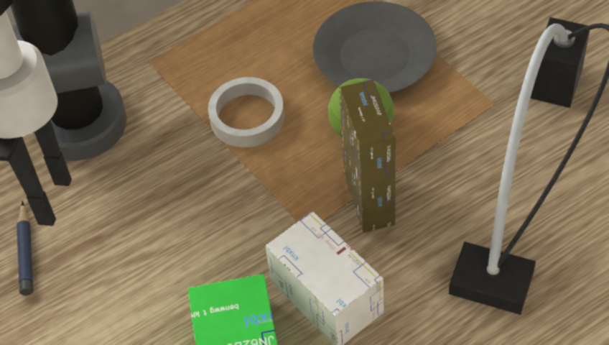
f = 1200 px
**Which has the lower depth value, the spot at pixel 84,5 or the box at 325,279?**
the box at 325,279

**I want to know how far the marker at 24,253 is from the camera.**
1.43 metres

**What distance is there between the marker at 24,253 and the spot at pixel 360,187?**
0.41 metres

**Estimate depth: the spot at pixel 467,105.**
1.54 metres

**How far from the camera would you say the spot at pixel 376,53 is?**
1.59 metres

**depth of the spot at pixel 70,206**
1.48 metres

**which of the spot at pixel 360,187 and the spot at pixel 591,58 does the camera see from farther away**
the spot at pixel 591,58

**At what distance from the camera does the spot at pixel 21,34 appear?**
1.40 metres

